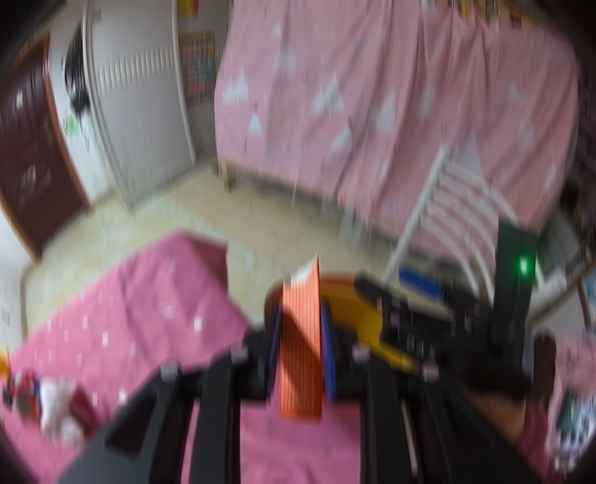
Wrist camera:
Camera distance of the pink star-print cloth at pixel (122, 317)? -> 8.0 inches or so.
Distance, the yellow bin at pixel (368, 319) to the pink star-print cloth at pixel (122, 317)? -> Best guess: 15.2 inches.
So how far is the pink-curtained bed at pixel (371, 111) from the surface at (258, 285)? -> I get 40.1 inches.
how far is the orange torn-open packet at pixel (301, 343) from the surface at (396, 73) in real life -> Straight line: 44.0 inches.
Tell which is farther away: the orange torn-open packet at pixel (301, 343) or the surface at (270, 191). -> It would be the surface at (270, 191).
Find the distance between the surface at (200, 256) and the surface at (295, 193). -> About 43.8 inches apart.
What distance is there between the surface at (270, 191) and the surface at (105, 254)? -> Estimated: 52.5 inches.
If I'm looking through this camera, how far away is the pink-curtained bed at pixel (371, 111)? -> I'd say 34.8 inches.
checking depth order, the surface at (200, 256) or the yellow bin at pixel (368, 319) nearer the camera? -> The surface at (200, 256) is closer to the camera.
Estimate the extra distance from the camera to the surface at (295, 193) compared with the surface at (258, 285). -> by 7.6 inches
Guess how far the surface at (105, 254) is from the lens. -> About 47.9 inches.
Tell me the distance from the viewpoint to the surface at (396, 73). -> I'd estimate 27.8 inches.
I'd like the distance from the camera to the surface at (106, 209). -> 61.7 inches or so.
